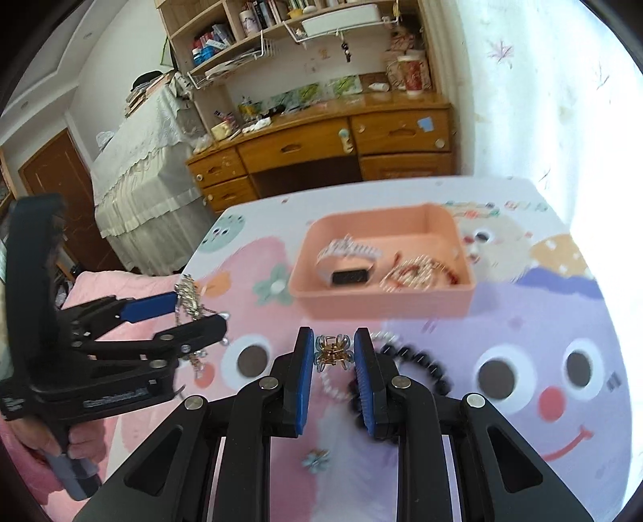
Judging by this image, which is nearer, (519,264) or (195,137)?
(519,264)

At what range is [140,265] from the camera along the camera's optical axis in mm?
1600

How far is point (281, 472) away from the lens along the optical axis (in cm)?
16.5

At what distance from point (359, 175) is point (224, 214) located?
591 mm

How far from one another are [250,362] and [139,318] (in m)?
0.134

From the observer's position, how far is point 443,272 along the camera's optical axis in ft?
0.824

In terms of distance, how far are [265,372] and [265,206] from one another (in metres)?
0.352

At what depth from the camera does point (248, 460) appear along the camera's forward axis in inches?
1.68

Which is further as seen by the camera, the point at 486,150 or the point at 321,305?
the point at 486,150

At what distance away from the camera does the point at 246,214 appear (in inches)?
19.14

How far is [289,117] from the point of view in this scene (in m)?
0.864

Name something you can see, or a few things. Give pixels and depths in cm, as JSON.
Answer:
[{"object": "pink tray", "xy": [442, 297], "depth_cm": 20.2}]

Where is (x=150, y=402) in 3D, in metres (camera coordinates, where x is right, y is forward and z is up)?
(-0.090, 0.085, -0.063)

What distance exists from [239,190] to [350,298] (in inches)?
41.42

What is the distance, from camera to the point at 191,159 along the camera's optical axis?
965 millimetres

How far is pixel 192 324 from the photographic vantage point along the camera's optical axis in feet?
0.435

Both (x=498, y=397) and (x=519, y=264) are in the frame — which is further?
(x=519, y=264)

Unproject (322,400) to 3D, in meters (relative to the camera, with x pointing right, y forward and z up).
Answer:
(-0.009, 0.206, -0.114)
